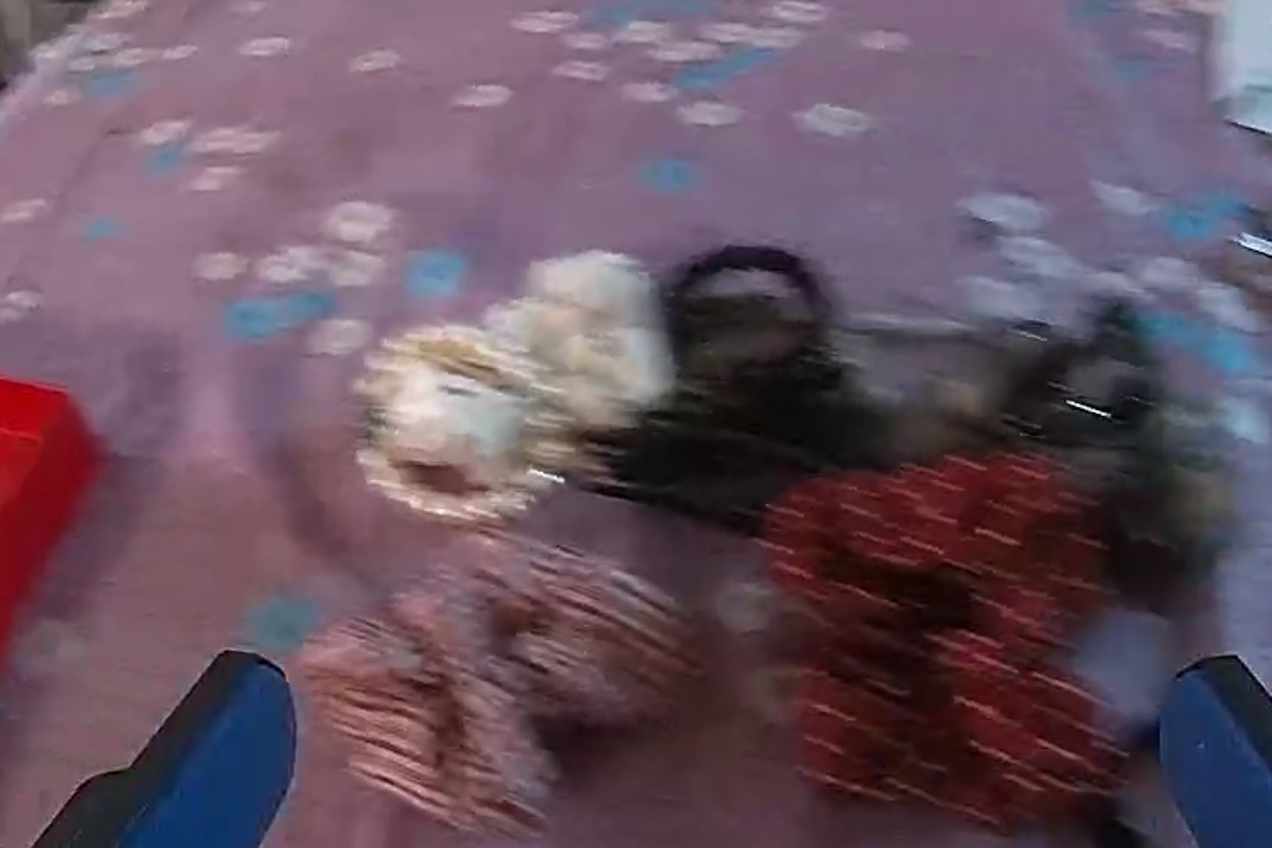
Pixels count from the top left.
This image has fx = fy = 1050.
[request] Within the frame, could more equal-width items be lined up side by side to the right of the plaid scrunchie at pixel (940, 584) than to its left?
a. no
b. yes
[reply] a
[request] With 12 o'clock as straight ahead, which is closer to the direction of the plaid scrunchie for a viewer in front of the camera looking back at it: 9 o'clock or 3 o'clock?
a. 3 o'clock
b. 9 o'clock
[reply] b
